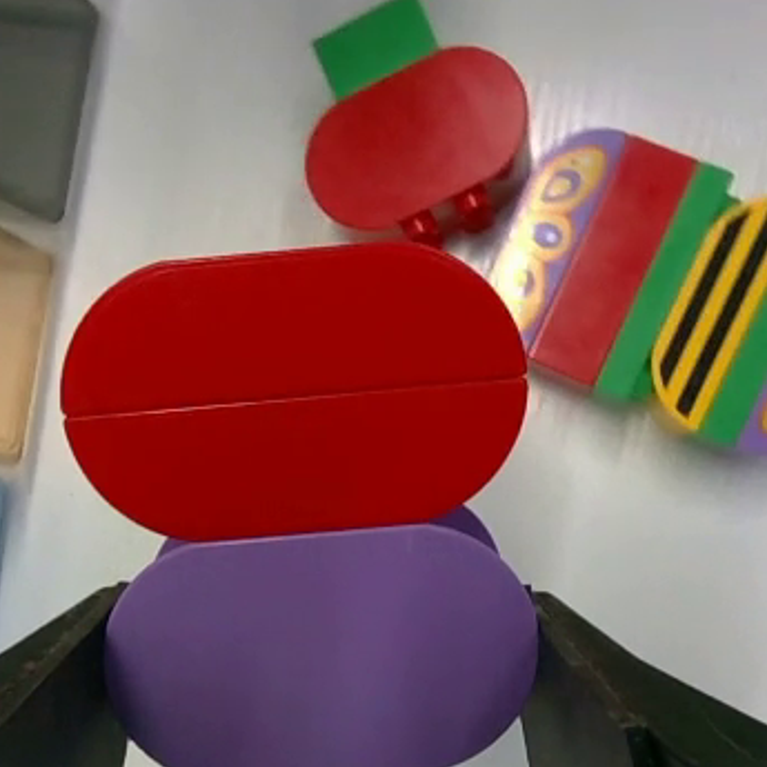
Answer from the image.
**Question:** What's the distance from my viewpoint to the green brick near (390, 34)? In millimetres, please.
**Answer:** 236 mm

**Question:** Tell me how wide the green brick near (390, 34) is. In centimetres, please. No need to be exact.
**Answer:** 2 cm

